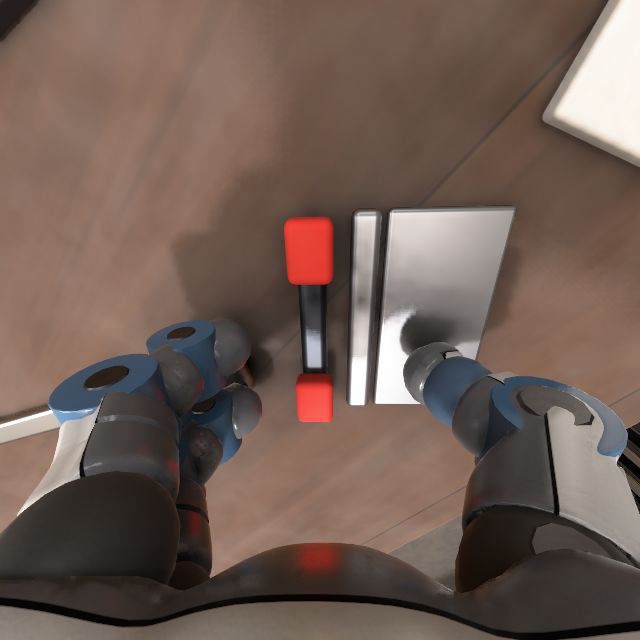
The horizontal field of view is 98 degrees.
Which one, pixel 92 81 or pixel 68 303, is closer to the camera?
pixel 92 81

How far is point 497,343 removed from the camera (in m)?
0.122

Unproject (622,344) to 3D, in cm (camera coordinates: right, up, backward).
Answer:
(13.3, -1.1, -12.1)

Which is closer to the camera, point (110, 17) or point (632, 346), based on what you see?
point (110, 17)

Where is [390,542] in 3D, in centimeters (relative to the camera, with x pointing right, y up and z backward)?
(4.9, -15.5, -19.1)

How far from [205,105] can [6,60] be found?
0.061 meters

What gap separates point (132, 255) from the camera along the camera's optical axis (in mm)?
110

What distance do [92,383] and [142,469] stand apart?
0.100ft

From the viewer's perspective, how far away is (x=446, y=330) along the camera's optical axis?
0.380 ft

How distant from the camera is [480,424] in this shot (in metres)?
0.075

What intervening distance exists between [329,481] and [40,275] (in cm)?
17.6

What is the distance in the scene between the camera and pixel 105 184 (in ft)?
0.325

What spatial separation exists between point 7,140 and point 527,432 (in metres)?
0.179

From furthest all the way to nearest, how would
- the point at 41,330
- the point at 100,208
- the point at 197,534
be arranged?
the point at 41,330 > the point at 100,208 > the point at 197,534

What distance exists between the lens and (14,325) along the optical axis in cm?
12.5

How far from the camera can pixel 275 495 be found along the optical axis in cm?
17.3

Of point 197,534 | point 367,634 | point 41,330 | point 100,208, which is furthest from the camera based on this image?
point 41,330

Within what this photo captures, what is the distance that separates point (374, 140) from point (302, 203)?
0.031m

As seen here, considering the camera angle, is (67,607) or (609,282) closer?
(67,607)

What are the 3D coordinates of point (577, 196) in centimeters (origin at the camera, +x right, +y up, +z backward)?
(9.0, 4.3, -9.6)

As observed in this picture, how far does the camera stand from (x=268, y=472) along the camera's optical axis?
0.536 feet

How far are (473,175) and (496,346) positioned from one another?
73mm

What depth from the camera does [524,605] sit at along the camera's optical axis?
3.3 cm
